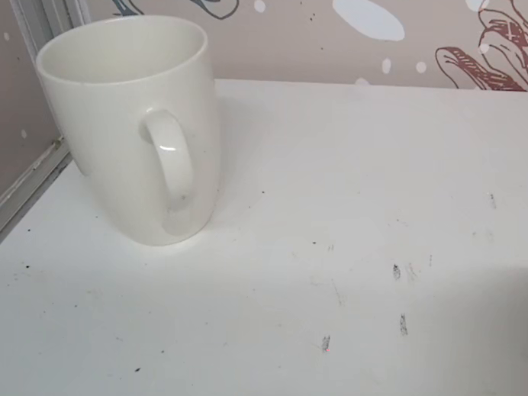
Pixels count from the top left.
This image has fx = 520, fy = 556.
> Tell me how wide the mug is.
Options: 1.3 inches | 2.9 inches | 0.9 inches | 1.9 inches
2.9 inches
